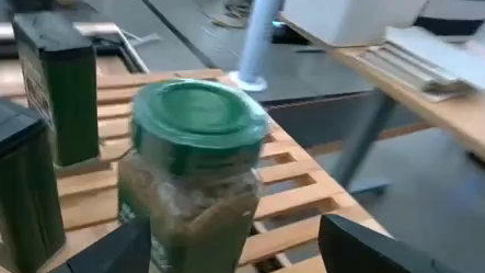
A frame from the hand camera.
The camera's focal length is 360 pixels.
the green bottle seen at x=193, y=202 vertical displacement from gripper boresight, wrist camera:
0.7 cm up
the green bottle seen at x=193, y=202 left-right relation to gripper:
Left
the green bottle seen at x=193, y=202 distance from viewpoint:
11.7 cm
